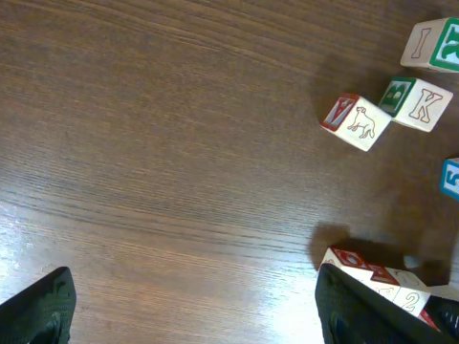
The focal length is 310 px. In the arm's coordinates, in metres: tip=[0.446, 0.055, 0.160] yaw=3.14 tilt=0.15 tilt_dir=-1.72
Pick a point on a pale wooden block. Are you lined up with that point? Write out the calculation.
Pale wooden block: pixel (357, 122)
Going straight down, the gripper lands at: (193, 152)
Error right in the image ≈ 0.117 m
Error up in the image ≈ 0.029 m
Image right, in the arm's axes = (cos(yaw), sin(yaw)) = (cos(3.14), sin(3.14)) = (-1.000, 0.002)
Image up, in the arm's axes = (-sin(yaw), cos(yaw)) = (-0.002, -1.000)
Move = error right * image right + error up * image up = 0.117 * (-1.000, 0.002) + 0.029 * (-0.002, -1.000) = (-0.117, -0.029) m
Target = tip + move = (0.446, 0.055) + (-0.117, -0.029) = (0.329, 0.026) m
Length of the move = sqrt((-0.117)^2 + (-0.029)^2) = 0.121 m
Lined up (within 0.02 m)? 0.121 >= 0.02, so no
